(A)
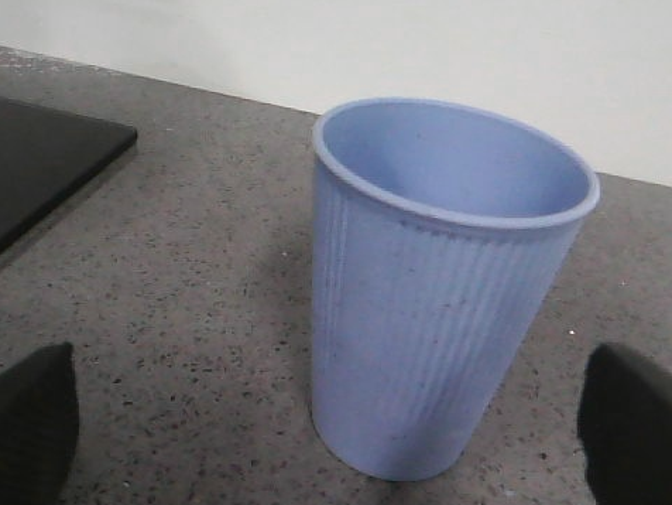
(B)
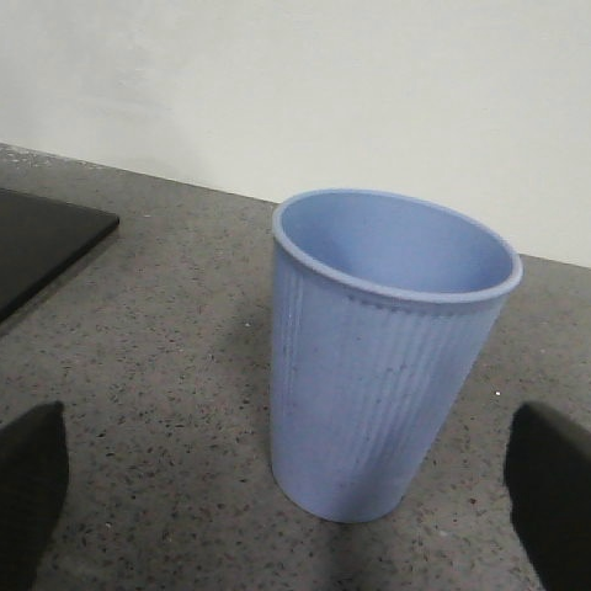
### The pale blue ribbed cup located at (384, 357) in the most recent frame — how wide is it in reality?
I'd estimate 65mm.

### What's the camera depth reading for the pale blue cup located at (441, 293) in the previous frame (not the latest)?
Depth: 167mm.

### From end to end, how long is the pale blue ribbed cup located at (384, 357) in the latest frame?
116mm.

